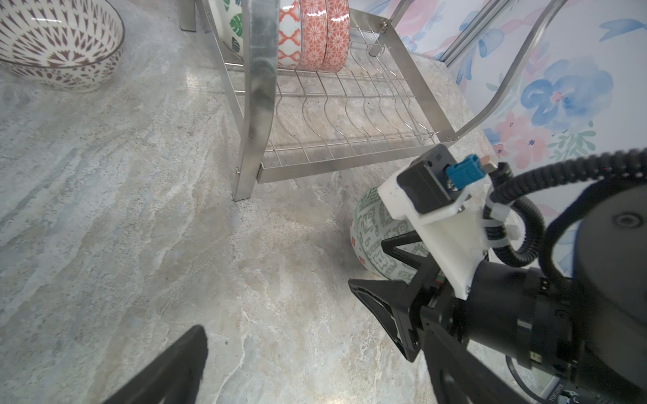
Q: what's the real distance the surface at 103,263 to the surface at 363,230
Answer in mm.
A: 250
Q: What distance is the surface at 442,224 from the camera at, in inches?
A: 6.3
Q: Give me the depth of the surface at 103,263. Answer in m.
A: 0.201
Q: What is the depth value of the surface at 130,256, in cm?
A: 21.1
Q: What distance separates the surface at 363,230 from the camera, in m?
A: 0.259
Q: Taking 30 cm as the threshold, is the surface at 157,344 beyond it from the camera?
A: no
